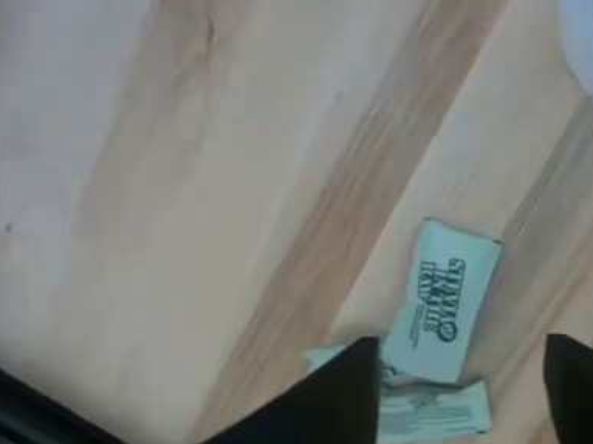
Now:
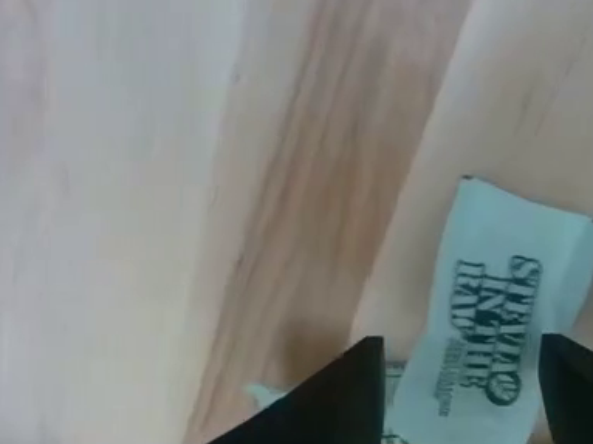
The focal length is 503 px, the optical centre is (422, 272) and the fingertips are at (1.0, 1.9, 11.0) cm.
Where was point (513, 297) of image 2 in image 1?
[451, 280]
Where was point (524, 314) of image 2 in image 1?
[457, 289]
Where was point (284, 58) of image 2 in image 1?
[336, 149]
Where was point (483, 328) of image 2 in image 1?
[435, 297]
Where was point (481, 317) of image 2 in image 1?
[434, 291]
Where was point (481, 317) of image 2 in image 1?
[434, 291]
